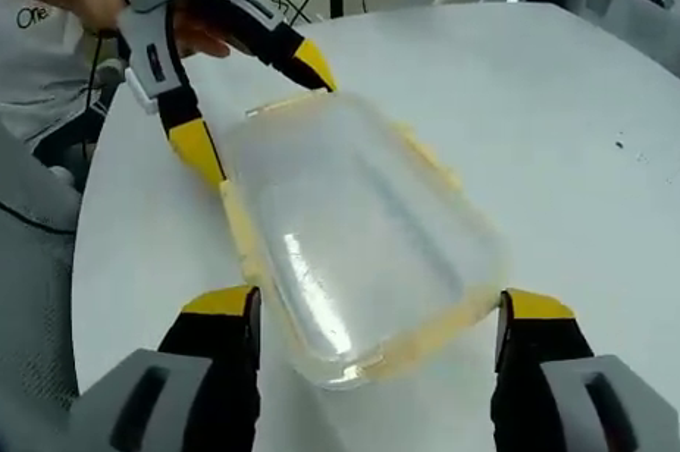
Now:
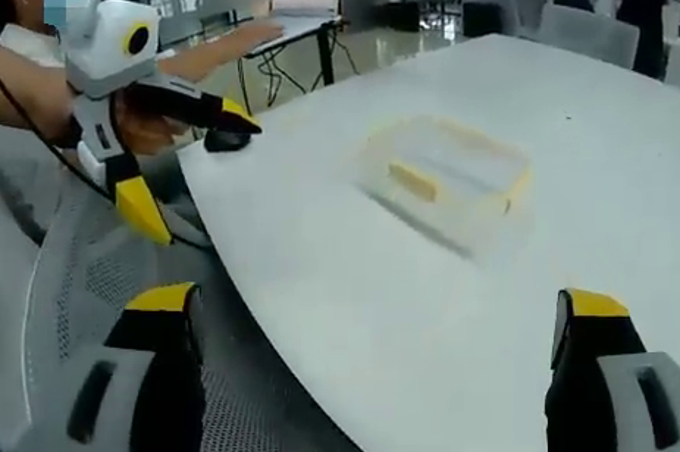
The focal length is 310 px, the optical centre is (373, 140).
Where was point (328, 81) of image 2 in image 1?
[336, 14]
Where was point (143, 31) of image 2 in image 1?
moved
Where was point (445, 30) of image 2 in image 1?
out of view
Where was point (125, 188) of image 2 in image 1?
moved
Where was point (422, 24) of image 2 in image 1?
out of view
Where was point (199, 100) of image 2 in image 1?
moved
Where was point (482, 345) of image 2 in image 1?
out of view
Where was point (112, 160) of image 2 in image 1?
moved
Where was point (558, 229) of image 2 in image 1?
hidden
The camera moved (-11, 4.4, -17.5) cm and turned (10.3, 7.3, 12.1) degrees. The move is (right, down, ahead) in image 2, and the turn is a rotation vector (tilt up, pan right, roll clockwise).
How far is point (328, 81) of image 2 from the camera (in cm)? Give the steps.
Match in image 1: (336, 14)
Lens distortion: too large to triangulate
Depth by eye: about 98.8 cm
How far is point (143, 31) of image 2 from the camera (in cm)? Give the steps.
Match in image 1: it moved, so can't triangulate
Depth by eye: about 17.9 cm
